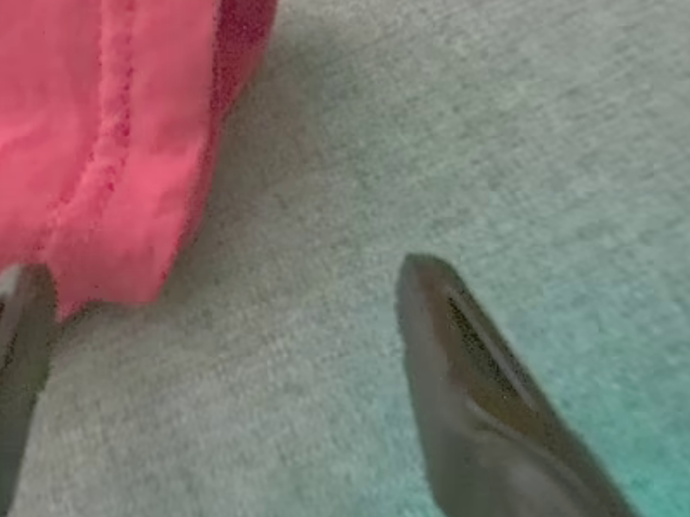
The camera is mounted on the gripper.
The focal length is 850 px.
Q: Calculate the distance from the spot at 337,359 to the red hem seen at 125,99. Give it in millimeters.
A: 48 mm
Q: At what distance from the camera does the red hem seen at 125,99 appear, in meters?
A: 0.118 m
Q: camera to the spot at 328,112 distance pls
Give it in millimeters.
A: 139 mm
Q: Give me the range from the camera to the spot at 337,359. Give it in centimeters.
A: 11.8 cm
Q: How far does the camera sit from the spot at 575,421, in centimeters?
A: 11.0 cm
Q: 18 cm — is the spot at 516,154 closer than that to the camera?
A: Yes
